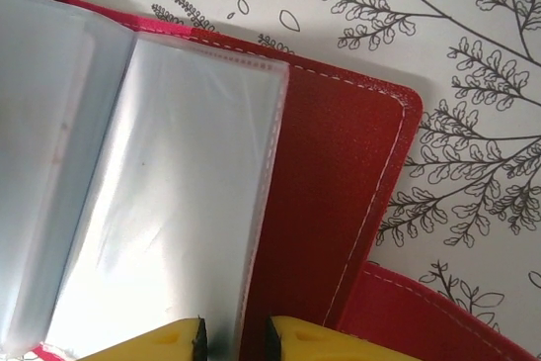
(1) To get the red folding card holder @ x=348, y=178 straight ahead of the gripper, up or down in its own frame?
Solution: In the tool frame, the vertical direction toward the red folding card holder @ x=348, y=178 is up.
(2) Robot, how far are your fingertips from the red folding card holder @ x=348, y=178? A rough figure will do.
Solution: The red folding card holder @ x=348, y=178 sits 0.05 m from the gripper's fingertips.
